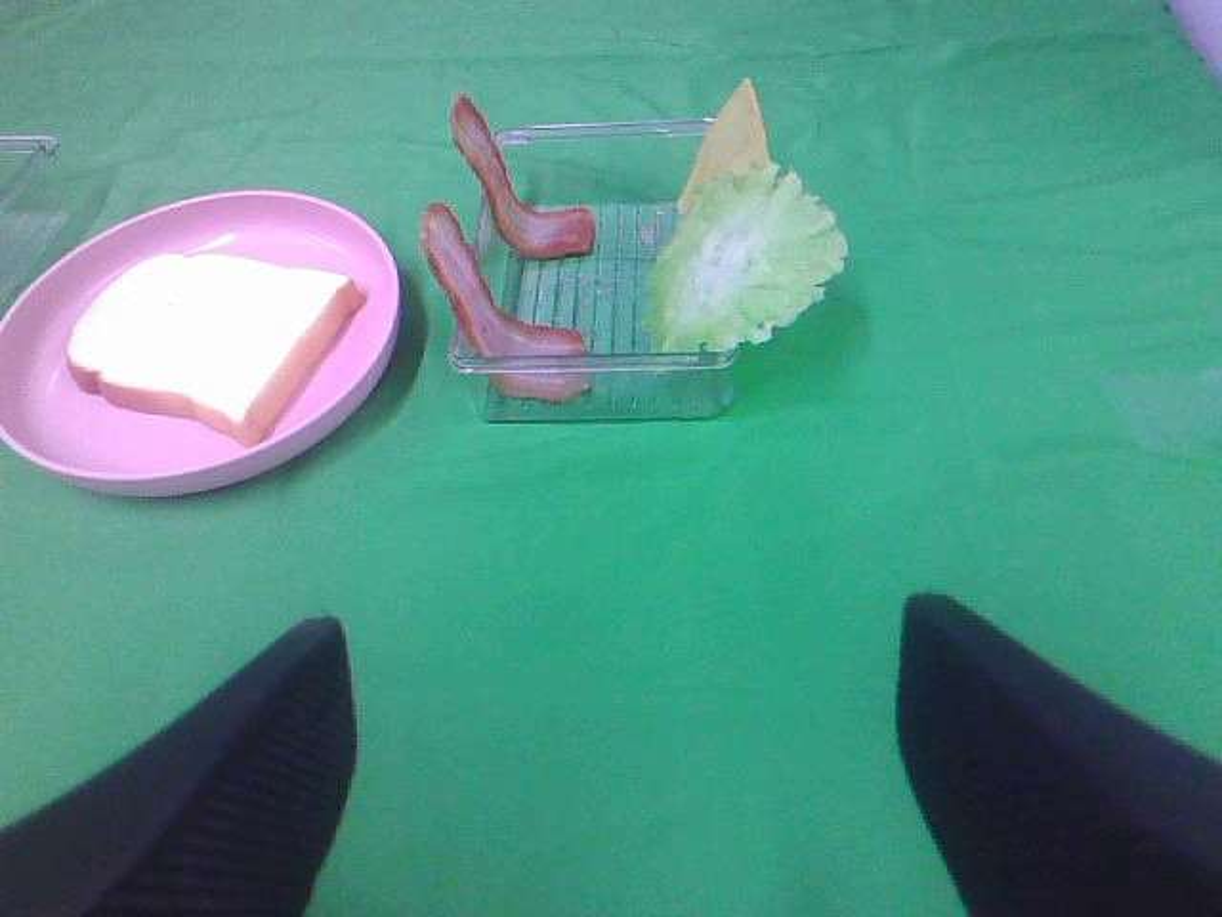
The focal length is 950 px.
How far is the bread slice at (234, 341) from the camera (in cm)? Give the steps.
Actual span ≈ 12.6 cm
Edge pixels: (96, 299), (316, 367)
Apparent span = √((316 - 96)² + (367 - 299)²) = 230 px
Depth = focal length · actual span / apparent span = 950 · 12.6 / 230 = 52.0 cm
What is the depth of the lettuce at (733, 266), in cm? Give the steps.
Actual span ≈ 10.2 cm
Edge pixels: (653, 339), (813, 195)
Apparent span = √((813 - 653)² + (339 - 195)²) = 215 px
Depth = focal length · actual span / apparent span = 950 · 10.2 / 215 = 45.1 cm
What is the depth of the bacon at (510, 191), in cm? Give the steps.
Actual span ≈ 9.3 cm
Edge pixels: (454, 139), (578, 253)
Apparent span = √((578 - 454)² + (253 - 139)²) = 168 px
Depth = focal length · actual span / apparent span = 950 · 9.3 / 168 = 52.6 cm
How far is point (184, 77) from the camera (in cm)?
71.1
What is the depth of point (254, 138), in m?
0.650
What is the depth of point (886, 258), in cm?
52.4
